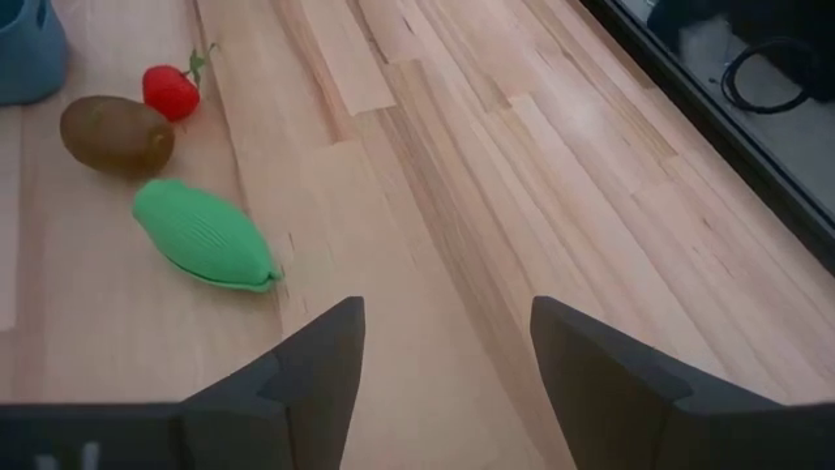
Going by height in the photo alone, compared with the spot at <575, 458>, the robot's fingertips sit higher.
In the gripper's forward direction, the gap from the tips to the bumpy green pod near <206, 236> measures 13 centimeters.
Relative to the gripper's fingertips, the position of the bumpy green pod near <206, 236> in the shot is higher.
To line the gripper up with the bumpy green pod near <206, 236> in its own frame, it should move 13 centimeters left and 3 centimeters down.
